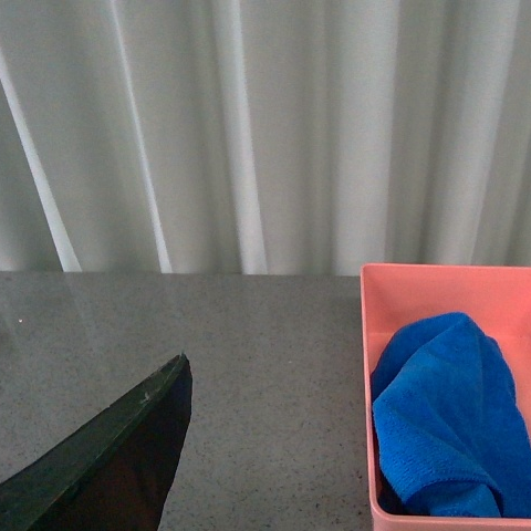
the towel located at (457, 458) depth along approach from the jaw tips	12.7 centimetres
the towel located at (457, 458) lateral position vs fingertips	right by 8.1 centimetres
